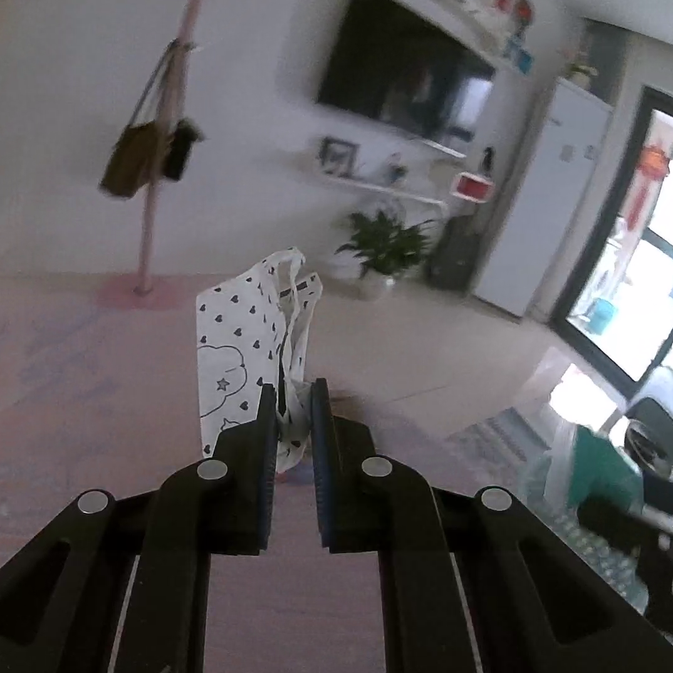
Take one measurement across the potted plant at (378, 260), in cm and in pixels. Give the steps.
Actual span ≈ 46.7 cm
Edges: (369, 299), (390, 214)
Span in pixels = √((390 − 369)² + (299 − 214)²) = 88 px
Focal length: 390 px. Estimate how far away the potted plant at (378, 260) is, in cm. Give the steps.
Depth = focal length × actual span ÷ span in pixels = 390 × 46.7 ÷ 88 = 207.0 cm
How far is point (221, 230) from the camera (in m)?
1.730
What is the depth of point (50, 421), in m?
0.194
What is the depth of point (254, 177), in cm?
165.1
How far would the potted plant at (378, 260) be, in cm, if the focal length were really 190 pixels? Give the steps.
Depth = focal length × actual span ÷ span in pixels = 190 × 46.7 ÷ 88 = 100.8 cm
